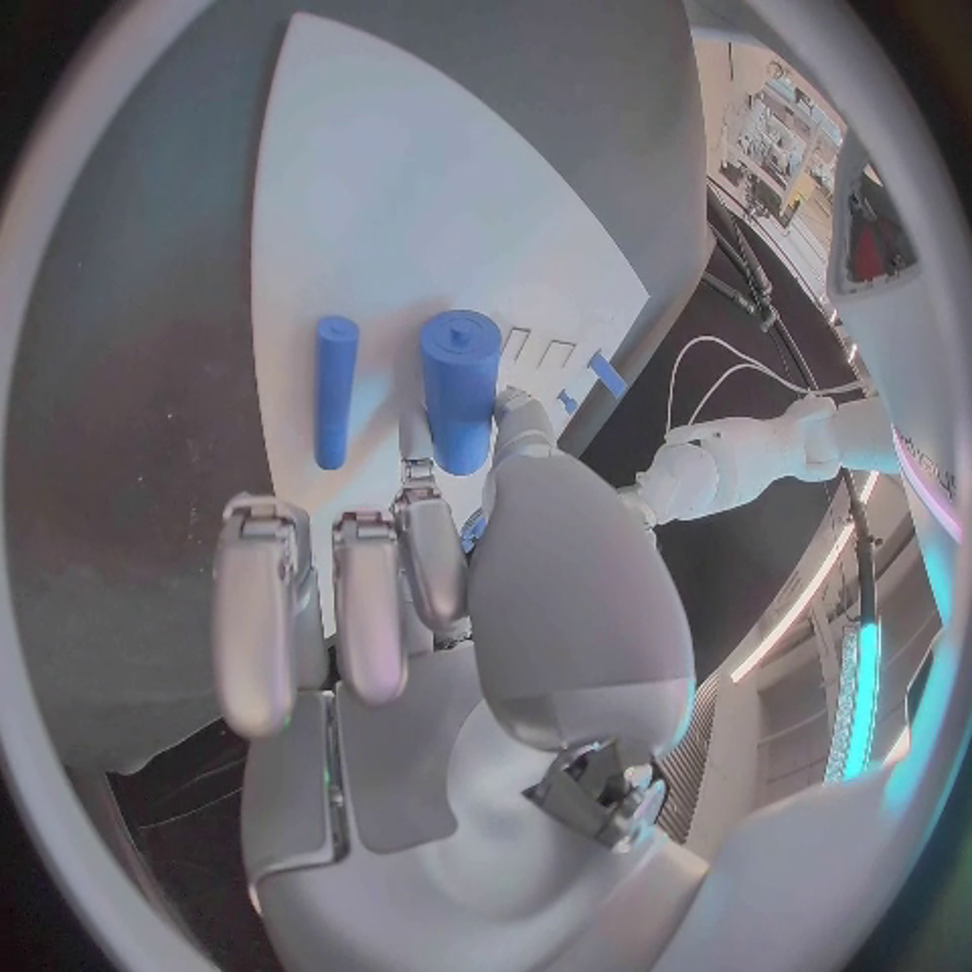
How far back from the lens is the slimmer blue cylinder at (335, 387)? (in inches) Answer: Estimated at 3.2 inches.
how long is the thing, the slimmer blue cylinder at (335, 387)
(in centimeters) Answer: Approximately 4.9 centimeters.
